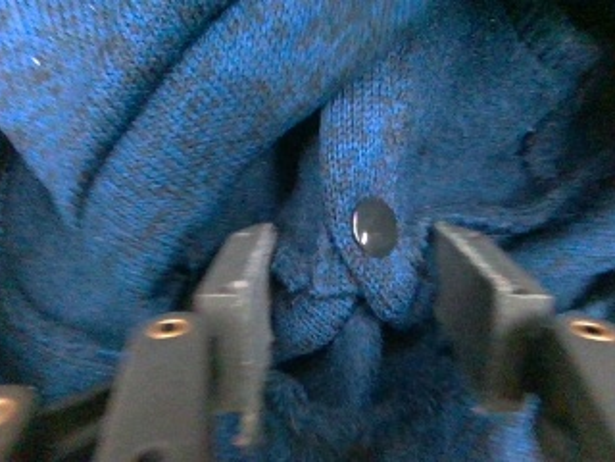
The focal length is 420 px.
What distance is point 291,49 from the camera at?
77 mm
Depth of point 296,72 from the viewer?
79 mm
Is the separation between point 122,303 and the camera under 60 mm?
no
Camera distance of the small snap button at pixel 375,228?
92 mm
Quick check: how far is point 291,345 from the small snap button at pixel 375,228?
32 mm
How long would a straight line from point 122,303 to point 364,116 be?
67 mm
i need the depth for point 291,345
90 mm
